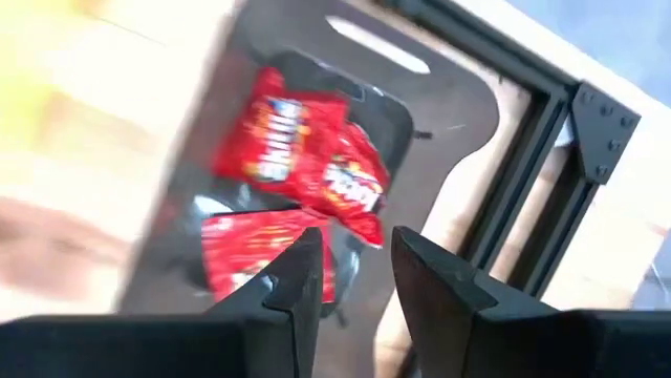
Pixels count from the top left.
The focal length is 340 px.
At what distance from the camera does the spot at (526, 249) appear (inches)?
11 inches.

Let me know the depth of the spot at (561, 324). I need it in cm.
Depth: 4 centimetres.

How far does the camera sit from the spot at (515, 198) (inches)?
Approximately 10 inches.

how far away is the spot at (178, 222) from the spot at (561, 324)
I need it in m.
About 0.23 metres.

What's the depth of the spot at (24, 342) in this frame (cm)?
4 centimetres or so.

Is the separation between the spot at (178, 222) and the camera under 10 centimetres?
no

